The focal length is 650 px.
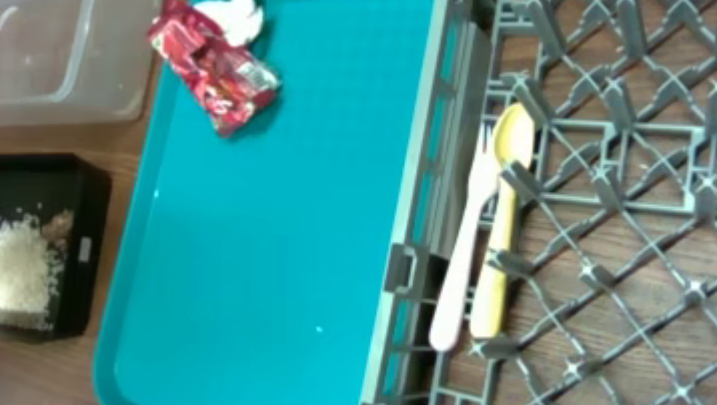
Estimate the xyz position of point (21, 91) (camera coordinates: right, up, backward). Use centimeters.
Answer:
(-39.6, 13.0, -75.9)

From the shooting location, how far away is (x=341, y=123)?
542 mm

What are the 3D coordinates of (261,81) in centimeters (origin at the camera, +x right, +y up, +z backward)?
(-8.4, 10.4, -56.0)

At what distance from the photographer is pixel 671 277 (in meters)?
0.402

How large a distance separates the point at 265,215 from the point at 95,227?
200 millimetres

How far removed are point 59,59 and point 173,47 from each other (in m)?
0.259

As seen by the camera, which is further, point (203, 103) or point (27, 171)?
point (27, 171)

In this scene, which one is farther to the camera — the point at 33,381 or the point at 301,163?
the point at 33,381

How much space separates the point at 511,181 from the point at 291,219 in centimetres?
21.3

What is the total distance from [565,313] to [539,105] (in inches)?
5.31

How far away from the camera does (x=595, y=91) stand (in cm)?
44.4

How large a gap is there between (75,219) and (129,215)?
5.8 cm

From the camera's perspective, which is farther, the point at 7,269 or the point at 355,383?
the point at 7,269

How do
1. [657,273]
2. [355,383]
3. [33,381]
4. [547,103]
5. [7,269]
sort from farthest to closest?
1. [7,269]
2. [33,381]
3. [355,383]
4. [547,103]
5. [657,273]

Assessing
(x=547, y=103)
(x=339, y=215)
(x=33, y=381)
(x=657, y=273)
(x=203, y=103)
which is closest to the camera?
(x=657, y=273)

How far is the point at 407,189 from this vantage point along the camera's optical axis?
0.392m

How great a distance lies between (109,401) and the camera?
58.2cm

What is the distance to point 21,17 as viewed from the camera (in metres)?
0.788

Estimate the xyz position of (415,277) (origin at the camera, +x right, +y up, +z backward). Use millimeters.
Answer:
(36, -47, -406)

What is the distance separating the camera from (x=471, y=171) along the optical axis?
444mm

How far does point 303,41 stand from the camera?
58.0 cm

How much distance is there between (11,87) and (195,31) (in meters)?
0.346

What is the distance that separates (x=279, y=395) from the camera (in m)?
0.516
